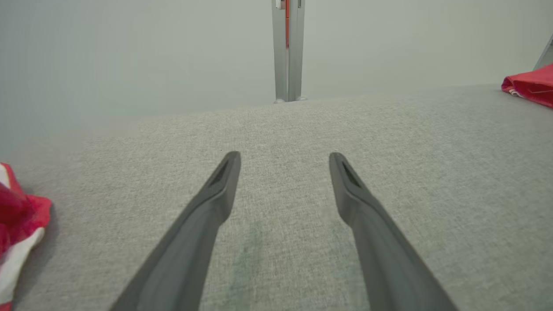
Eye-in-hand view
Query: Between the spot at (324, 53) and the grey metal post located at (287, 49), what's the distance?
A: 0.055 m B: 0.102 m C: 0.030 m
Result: B
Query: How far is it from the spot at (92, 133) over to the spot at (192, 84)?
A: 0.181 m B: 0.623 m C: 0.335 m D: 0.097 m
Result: C
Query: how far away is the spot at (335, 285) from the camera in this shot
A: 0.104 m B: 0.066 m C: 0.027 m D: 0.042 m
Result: A
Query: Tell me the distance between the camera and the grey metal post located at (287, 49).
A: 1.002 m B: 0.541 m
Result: B
